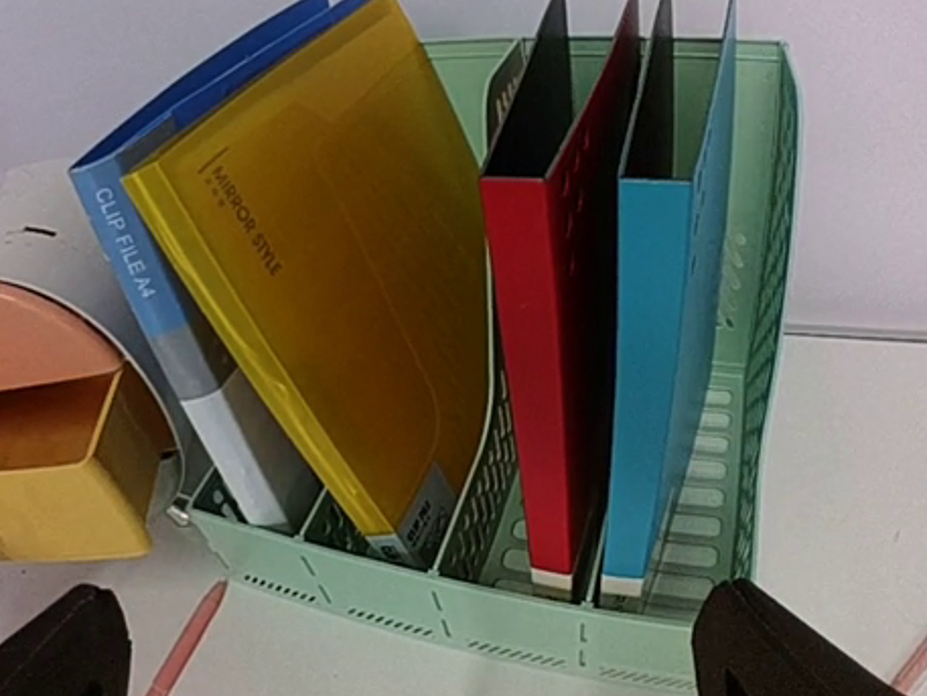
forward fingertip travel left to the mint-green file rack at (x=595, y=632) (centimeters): 13.8
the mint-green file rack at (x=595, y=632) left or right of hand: right
